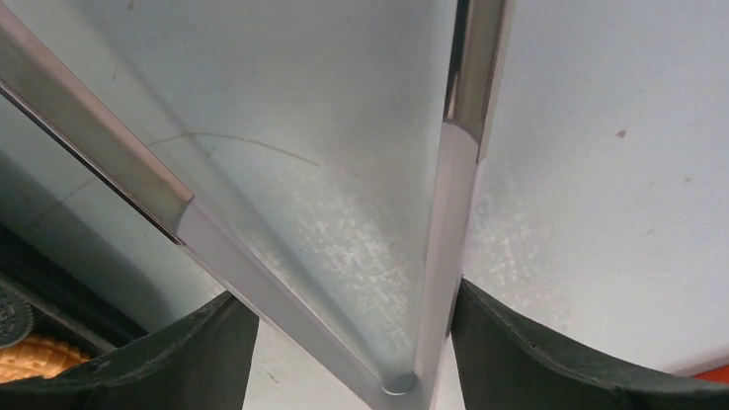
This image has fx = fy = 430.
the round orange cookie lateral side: Left.
